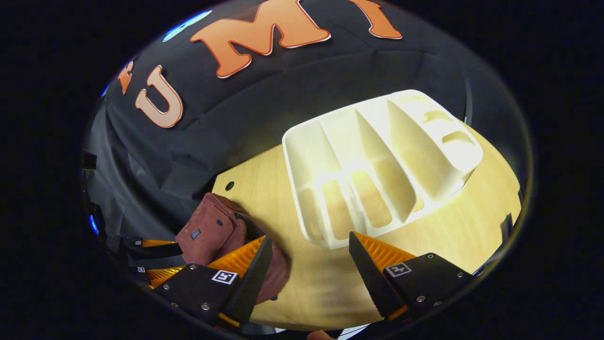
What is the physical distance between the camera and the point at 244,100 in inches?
16.00

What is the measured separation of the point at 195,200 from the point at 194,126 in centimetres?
39.6

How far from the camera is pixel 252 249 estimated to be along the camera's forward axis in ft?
0.377

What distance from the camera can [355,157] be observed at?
1.228 ft

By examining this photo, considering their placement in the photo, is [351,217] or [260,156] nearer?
[351,217]

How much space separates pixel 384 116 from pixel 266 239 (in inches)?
13.48

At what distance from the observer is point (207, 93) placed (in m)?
0.345

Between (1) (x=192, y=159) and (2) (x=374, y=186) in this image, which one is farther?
(1) (x=192, y=159)

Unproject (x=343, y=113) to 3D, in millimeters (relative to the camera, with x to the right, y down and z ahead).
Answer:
(82, -138, 273)

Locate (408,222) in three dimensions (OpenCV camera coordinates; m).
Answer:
(0.220, 0.115, 0.241)

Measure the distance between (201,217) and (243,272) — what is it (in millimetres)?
421

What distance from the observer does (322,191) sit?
39.6 cm

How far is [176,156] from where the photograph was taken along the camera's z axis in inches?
20.27

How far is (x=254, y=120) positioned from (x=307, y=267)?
53.5cm

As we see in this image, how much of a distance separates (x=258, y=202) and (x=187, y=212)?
46.8 cm

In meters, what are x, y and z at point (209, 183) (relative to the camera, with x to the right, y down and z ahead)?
(-0.487, 0.058, 0.676)

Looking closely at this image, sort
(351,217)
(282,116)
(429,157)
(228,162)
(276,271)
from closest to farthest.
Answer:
(429,157) < (276,271) < (351,217) < (282,116) < (228,162)

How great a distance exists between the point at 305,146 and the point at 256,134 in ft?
1.007

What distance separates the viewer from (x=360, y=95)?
18.41 inches

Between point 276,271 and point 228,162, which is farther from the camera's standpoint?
point 228,162

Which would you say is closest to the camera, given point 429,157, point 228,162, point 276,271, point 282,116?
point 429,157

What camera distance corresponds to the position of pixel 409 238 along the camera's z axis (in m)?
0.222

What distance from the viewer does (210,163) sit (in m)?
0.612
